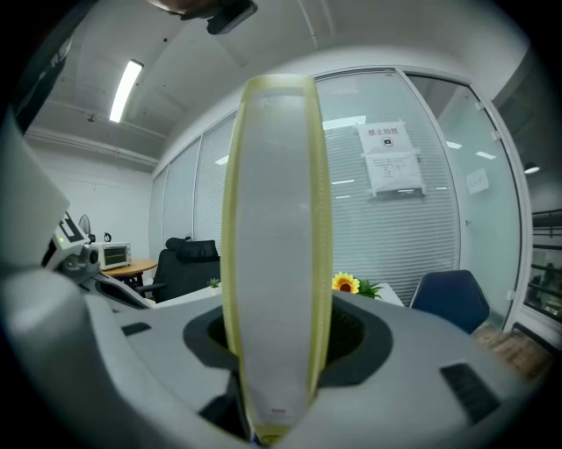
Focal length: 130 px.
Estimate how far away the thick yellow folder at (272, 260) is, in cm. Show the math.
Actual size: about 5.4 cm
Opposite edges: (221, 260), (331, 260)
Size in pixels = 331 - 221 = 110 px
Depth = focal length * actual size / size in pixels = 130 * 5.4 / 110 = 6.4 cm
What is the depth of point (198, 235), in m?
1.264
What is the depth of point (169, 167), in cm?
179.2
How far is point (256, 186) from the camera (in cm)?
6.3
